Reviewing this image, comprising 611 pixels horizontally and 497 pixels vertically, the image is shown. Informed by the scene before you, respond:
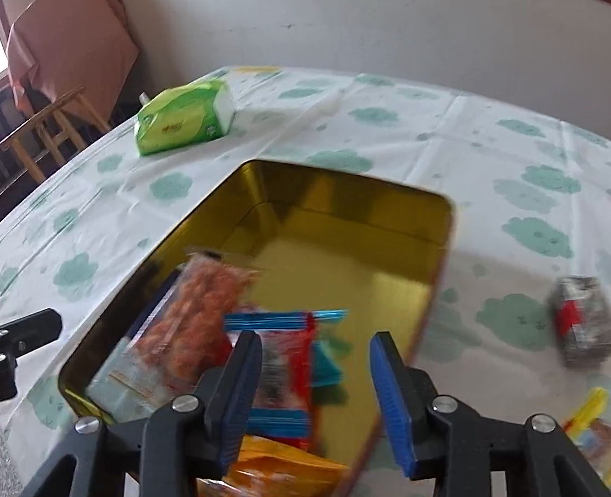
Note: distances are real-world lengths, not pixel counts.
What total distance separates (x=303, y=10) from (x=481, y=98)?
1030 millimetres

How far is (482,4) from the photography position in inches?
29.17

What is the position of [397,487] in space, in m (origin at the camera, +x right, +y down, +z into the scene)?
(0.048, 0.126, 0.142)

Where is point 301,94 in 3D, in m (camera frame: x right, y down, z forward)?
(-0.007, -0.245, 0.500)

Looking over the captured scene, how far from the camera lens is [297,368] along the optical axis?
16.5cm

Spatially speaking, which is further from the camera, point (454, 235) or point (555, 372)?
point (454, 235)

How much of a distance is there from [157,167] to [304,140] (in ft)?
0.642

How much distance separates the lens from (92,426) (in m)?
0.064

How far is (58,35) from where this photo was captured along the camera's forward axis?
1.343 m

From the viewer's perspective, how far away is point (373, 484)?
14.6 centimetres

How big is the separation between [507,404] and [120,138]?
0.645m

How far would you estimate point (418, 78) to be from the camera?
3.460ft

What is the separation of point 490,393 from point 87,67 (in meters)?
2.369

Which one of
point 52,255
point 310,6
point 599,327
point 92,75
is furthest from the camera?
point 92,75

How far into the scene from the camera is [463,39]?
863 mm

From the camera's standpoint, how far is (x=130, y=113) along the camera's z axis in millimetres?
2279

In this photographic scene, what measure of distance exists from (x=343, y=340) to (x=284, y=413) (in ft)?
0.254

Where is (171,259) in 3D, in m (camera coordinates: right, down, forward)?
(-0.097, 0.008, 0.232)

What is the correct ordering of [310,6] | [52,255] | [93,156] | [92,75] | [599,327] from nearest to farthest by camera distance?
[599,327] < [52,255] < [93,156] < [310,6] < [92,75]

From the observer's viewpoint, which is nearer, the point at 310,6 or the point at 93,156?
the point at 93,156

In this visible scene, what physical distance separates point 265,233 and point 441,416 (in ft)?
0.768

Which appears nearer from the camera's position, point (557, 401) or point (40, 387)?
point (557, 401)

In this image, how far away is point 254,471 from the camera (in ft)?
0.390
